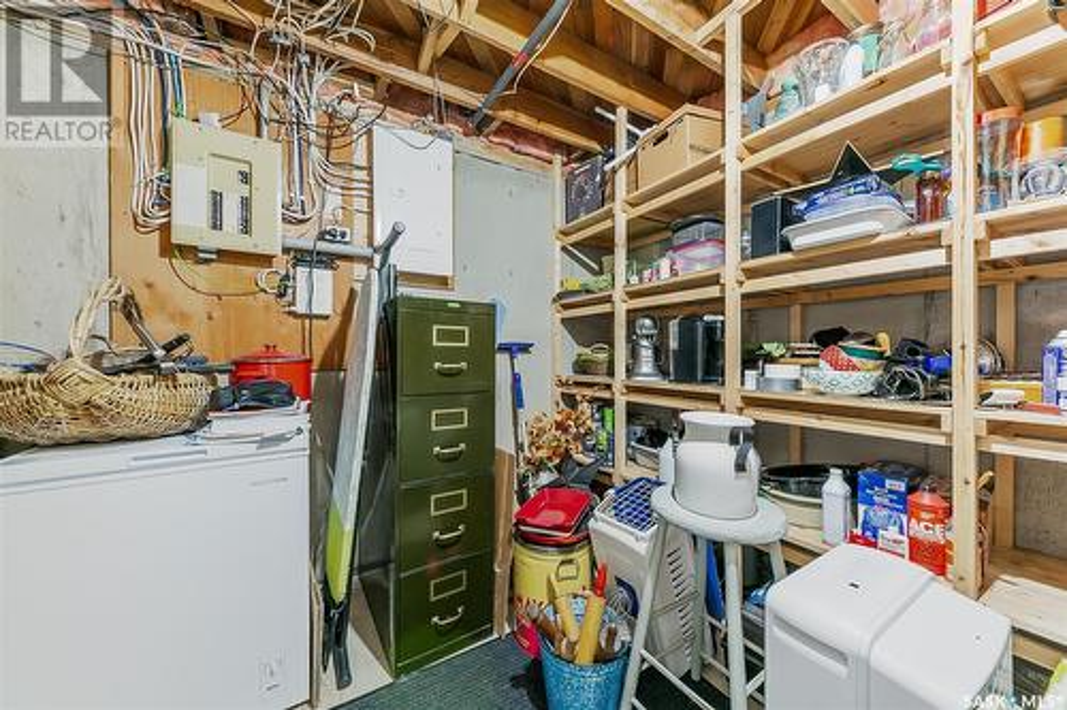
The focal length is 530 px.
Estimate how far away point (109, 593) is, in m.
1.269
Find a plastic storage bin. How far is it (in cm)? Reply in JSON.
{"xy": [632, 568], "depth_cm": 157.8}
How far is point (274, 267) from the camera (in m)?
1.939
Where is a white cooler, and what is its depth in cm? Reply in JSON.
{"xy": [880, 638], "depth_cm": 98.1}
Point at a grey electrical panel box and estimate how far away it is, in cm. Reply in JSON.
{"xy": [225, 190], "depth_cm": 178.7}
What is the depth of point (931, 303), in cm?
158.5
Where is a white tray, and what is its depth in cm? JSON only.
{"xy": [846, 227], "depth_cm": 140.3}
